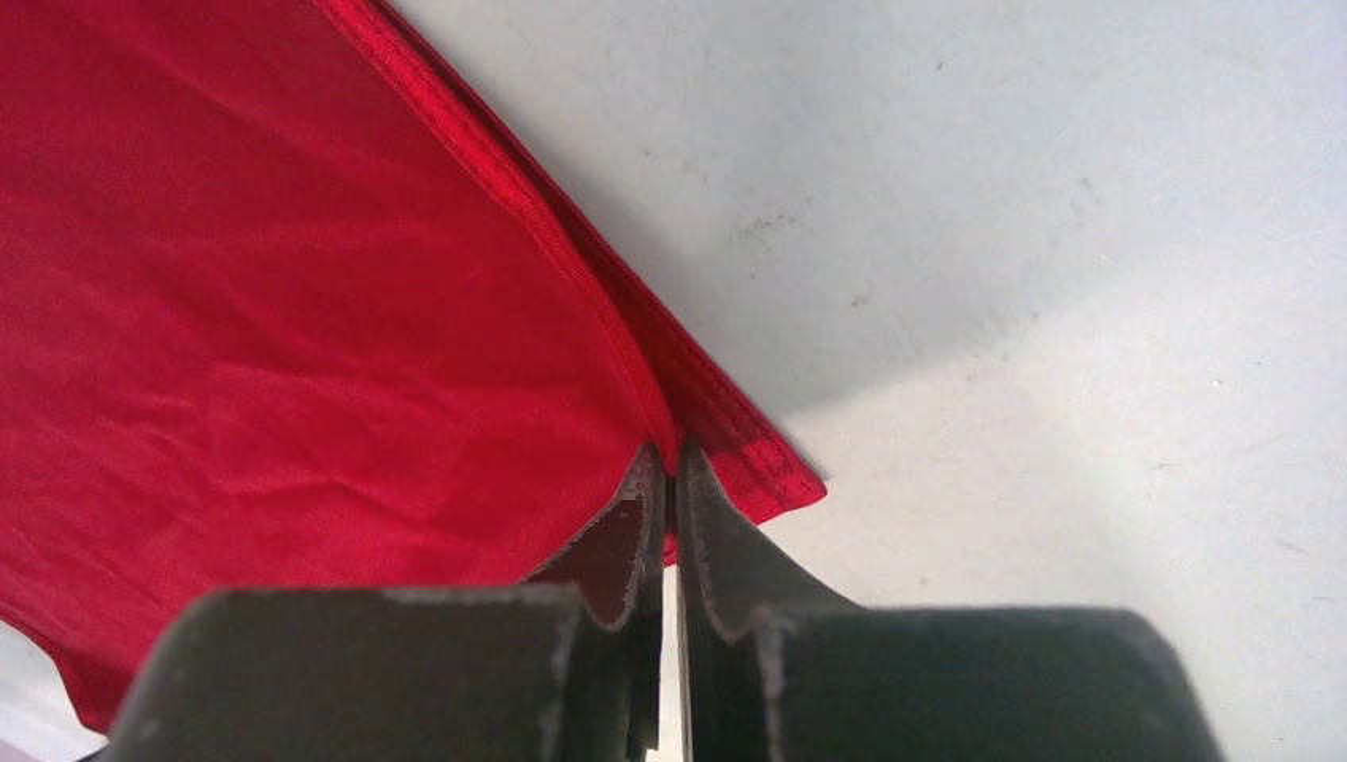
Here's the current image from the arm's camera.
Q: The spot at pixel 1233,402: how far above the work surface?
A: 0.0 centimeters
